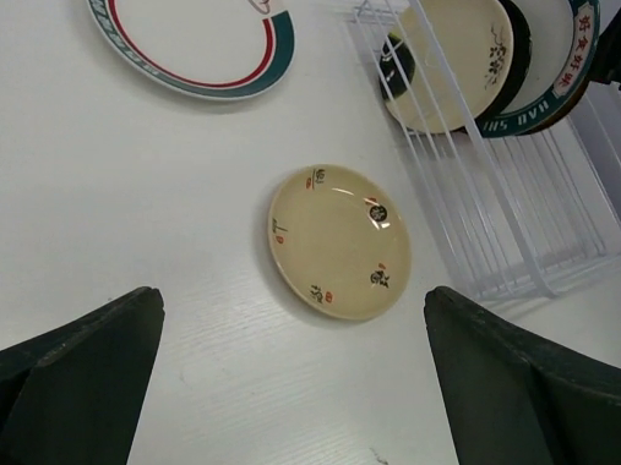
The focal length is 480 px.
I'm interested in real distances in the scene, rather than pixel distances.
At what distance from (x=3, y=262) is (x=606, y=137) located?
2.624ft

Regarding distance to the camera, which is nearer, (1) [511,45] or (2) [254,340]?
(2) [254,340]

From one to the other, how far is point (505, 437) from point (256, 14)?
0.497m

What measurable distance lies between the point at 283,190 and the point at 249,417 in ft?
0.635

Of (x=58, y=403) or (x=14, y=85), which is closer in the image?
(x=58, y=403)

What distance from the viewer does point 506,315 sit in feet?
1.726

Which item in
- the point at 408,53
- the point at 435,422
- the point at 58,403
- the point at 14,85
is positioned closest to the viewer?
the point at 58,403

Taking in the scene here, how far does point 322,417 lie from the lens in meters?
0.384

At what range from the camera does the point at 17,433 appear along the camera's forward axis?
78mm

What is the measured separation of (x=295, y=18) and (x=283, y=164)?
7.63 inches

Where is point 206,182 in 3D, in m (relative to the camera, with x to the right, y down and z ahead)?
(-0.089, -0.042, 0.411)

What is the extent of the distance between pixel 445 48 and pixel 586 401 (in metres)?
0.509

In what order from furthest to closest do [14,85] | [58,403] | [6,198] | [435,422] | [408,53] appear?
[408,53]
[435,422]
[14,85]
[6,198]
[58,403]

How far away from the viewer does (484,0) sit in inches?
18.55

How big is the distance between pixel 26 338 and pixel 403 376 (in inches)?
11.99

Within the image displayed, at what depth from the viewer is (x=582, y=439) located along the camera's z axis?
0.063 m

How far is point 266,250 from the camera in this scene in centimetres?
41.5

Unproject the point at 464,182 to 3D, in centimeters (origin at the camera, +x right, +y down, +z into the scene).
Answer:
(18.5, -5.9, 57.3)

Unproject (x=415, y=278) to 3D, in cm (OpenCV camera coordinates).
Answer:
(10.6, 4.6, 48.3)

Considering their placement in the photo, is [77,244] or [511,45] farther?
[511,45]

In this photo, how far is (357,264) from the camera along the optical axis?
0.453 meters

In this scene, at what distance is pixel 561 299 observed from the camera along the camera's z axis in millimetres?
583

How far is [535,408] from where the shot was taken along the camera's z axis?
7.6 cm
